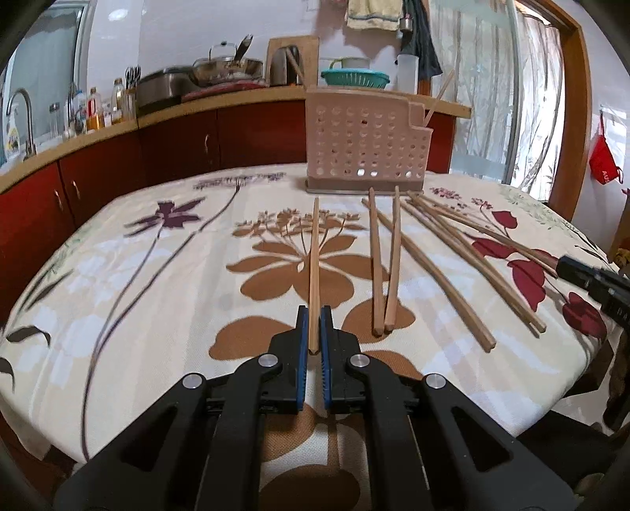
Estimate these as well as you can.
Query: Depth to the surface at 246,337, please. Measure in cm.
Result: Around 13.6 centimetres
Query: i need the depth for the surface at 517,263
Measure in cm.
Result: Around 19.6 centimetres
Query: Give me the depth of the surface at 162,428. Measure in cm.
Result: Around 4.3 centimetres
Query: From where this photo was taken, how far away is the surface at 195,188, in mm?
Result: Around 382 millimetres
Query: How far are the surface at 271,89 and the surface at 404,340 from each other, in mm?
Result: Around 696 millimetres
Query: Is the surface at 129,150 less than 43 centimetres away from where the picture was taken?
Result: No
